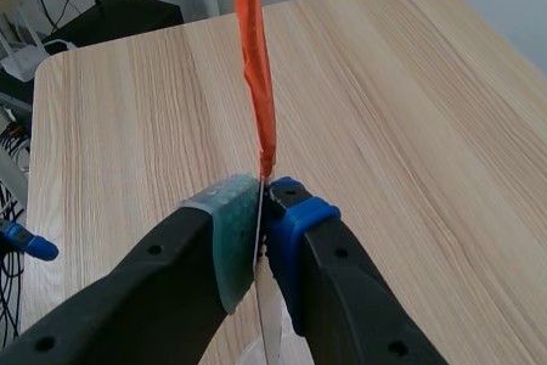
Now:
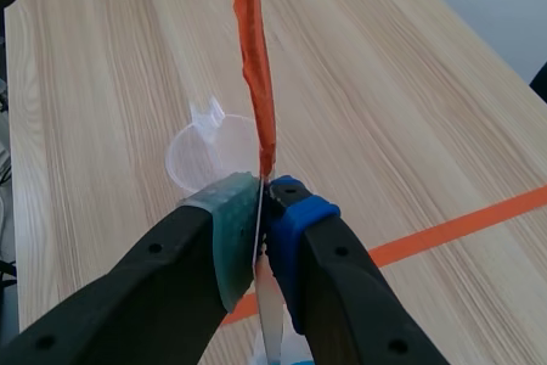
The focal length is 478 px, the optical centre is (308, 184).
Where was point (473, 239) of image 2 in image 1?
out of view
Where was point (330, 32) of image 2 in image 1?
[425, 139]
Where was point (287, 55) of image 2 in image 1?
[373, 173]
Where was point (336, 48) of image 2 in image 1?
[435, 162]
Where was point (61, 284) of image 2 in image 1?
out of view
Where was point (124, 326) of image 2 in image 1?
on the gripper
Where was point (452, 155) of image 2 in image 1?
out of view
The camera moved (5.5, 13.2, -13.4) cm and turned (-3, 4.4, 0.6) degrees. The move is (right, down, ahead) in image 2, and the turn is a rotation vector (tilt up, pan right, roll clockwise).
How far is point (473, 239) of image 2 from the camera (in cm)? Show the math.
In image 1: out of view, so can't triangulate
Depth by eye ≈ 45.9 cm
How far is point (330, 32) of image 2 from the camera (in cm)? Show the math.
In image 1: (425, 139)
Lens distortion: small
Without the rotation = (425, 139) rotated by (3, -4.4, -0.6) degrees = (387, 113)
Disparity in y = 113 - 32 = 81 px
Pixels from centre = 113 - 184 = -71 px
Depth = (focal length · move down - pixels from centre · move ahead) / disparity = (478 · 13.2 - (-71) · (-13.4)) / 81 = (6309.6 - 951.4) / 81 = 5358.2 / 81 = 66.2 cm
